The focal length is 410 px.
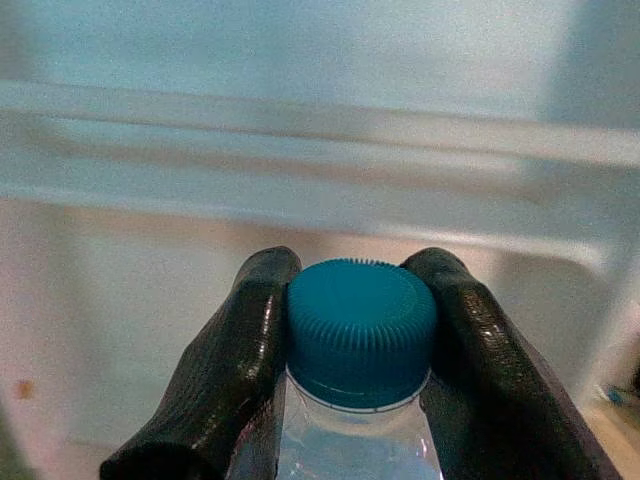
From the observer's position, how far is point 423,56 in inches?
7.52

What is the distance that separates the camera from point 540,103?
0.189m

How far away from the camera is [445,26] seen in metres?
0.185

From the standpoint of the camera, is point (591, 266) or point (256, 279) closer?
point (256, 279)

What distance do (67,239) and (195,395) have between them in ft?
0.851

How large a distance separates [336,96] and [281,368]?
16.1 centimetres

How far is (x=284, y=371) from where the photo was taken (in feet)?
0.236

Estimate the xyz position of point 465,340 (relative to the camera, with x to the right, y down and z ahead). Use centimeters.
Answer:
(2.3, 1.6, 6.4)

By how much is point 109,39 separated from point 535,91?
8.31 inches

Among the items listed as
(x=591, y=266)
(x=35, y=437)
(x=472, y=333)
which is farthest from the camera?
(x=35, y=437)

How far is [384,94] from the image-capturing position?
19.7cm

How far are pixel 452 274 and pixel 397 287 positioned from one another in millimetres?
11

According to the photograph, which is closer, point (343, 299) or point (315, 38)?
point (343, 299)

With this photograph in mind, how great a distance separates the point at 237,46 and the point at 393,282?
0.167 metres

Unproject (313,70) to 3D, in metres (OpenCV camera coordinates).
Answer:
(-0.003, -0.082, 0.198)

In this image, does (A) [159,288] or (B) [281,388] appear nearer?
(B) [281,388]

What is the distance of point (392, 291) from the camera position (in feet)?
0.248

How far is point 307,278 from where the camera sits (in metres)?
0.079

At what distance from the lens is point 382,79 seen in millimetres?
196

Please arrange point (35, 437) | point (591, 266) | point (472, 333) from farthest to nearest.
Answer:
point (35, 437), point (591, 266), point (472, 333)

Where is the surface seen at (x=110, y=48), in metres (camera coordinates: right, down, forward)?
(-0.107, -0.096, 0.204)

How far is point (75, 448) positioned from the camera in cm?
30.0

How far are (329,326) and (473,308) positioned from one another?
0.025 meters
